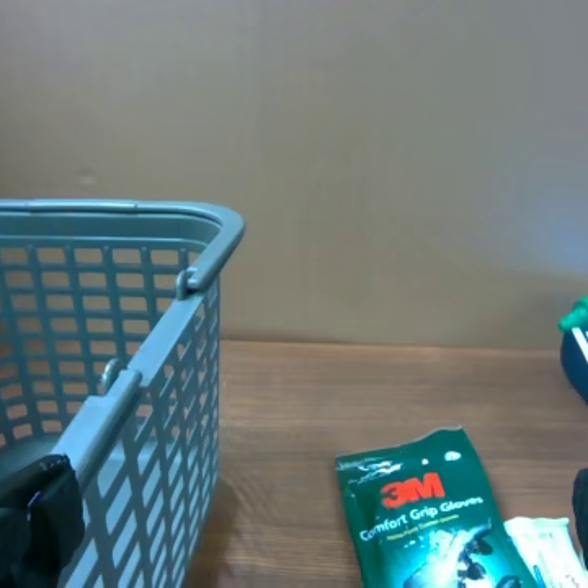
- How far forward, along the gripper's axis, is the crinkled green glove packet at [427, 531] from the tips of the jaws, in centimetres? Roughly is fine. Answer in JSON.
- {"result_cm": 24}
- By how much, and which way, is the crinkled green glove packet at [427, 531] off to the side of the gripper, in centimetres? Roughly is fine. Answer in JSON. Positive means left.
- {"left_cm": -8}
